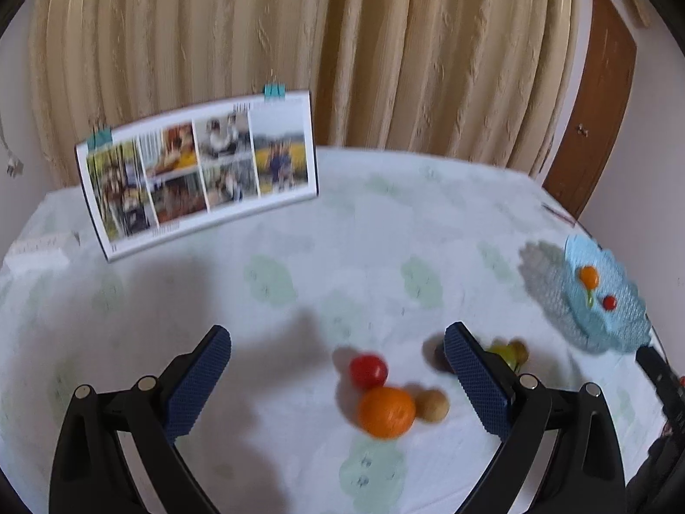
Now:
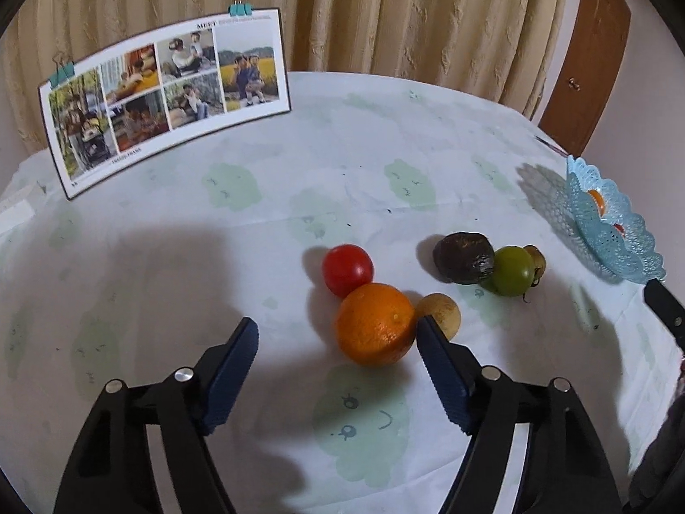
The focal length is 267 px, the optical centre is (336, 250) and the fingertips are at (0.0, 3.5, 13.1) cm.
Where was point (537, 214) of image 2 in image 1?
[532, 300]
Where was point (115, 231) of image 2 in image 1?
[164, 310]
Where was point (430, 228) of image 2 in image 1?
[435, 326]
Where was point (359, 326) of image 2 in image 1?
[374, 415]
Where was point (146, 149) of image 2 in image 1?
[184, 225]
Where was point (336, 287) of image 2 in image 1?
[359, 383]
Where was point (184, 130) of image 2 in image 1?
[221, 211]
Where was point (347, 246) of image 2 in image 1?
[369, 356]
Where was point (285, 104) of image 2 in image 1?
[313, 189]
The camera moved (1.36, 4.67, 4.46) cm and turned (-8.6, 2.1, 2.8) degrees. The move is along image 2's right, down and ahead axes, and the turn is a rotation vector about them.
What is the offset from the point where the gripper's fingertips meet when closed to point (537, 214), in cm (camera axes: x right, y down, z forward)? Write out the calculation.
Same point in image 1: (532, 300)
Lens distortion: too large to triangulate
Depth ≈ 22.5 cm
Right of the camera ≈ 21.6 cm
Down from the camera ≈ -3.9 cm
Offset = (right, down, depth) - fingertips = (21.6, -3.9, 22.5) - (0.0, 3.5, 13.1) = (21.6, -7.4, 9.4) cm
Between the fingers? no
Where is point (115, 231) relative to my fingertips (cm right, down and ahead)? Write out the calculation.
Same point in image 1: (164, 310)
Lens distortion: too large to triangulate
Depth ≈ 15.7 cm
Right of the camera ≈ -17.6 cm
Down from the camera ≈ -1.5 cm
Offset = (right, down, depth) - fingertips = (-17.6, -1.5, 15.7) - (0.0, 3.5, 13.1) = (-17.6, -5.0, 2.6) cm
Between the fingers? no
